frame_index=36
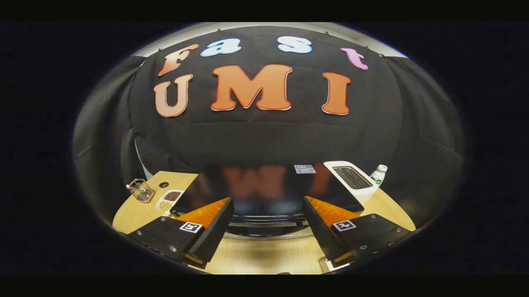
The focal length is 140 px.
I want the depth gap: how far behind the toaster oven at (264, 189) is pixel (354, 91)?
I'd say 30.6 cm.
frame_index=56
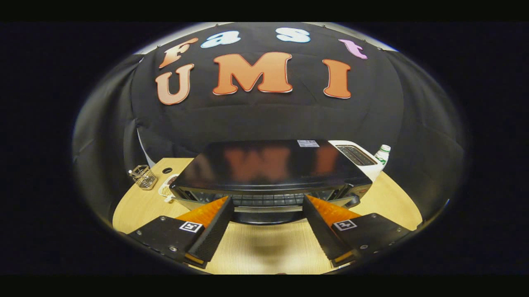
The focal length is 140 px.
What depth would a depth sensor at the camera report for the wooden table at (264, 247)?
It's roughly 24.2 cm from the lens.
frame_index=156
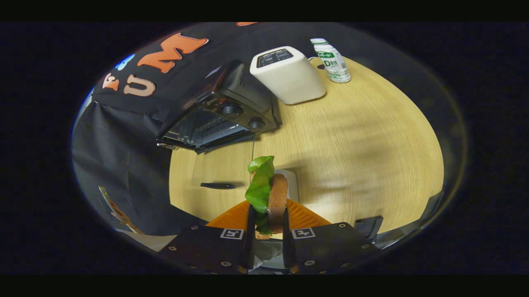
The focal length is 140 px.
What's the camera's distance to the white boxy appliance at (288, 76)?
Close to 23.2 cm.
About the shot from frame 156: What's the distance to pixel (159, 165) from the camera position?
About 88.8 cm from the camera.
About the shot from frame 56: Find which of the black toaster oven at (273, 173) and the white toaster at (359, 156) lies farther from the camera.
The farther one is the white toaster.
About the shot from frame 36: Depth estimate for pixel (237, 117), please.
Roughly 66.3 cm.
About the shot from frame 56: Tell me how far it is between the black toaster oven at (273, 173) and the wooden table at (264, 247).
About 21.4 cm apart.
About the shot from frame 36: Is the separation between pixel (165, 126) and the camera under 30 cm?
No.
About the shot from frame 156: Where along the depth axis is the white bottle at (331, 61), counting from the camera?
The white bottle at (331, 61) sits about 21.8 cm away.
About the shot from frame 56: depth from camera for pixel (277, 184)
About 20.1 cm.
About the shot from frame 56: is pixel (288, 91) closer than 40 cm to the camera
No.
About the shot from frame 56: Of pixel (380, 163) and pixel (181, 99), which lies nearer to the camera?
Pixel (380, 163), by the look of it.
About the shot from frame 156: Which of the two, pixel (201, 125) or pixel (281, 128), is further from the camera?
Pixel (201, 125).
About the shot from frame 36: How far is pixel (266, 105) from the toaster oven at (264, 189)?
Estimated: 51.8 cm.
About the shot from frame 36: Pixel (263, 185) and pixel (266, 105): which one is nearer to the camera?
Pixel (263, 185), it seems.
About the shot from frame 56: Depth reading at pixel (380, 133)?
Pixel (380, 133) sits about 66.8 cm away.
